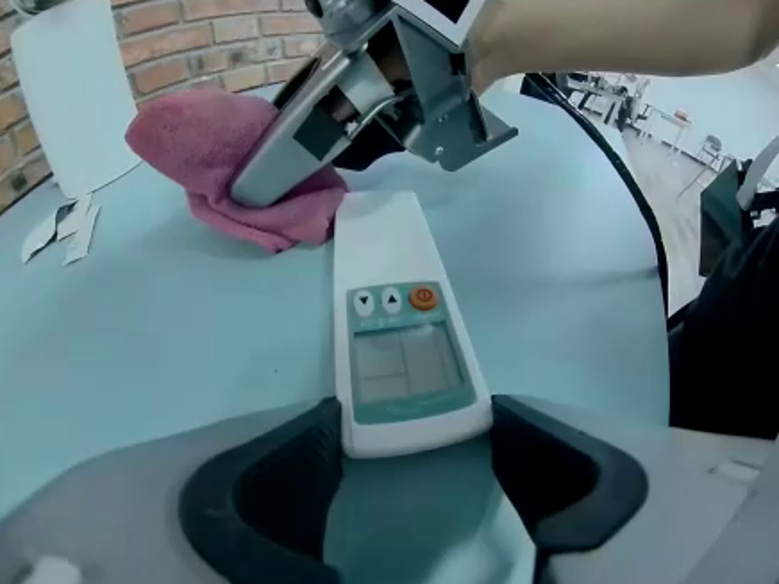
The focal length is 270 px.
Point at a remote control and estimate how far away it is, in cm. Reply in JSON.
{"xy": [397, 318], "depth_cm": 10.9}
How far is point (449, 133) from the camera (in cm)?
15.5
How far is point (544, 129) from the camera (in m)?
0.429
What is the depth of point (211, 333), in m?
0.117
